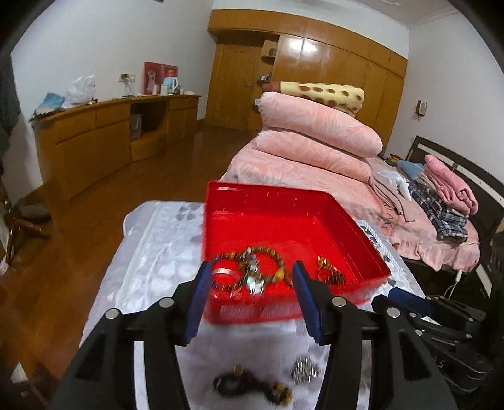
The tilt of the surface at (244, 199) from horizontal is 87°.
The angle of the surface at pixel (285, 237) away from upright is 89°.
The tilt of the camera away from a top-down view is 59°.
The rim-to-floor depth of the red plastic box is 64 millimeters.
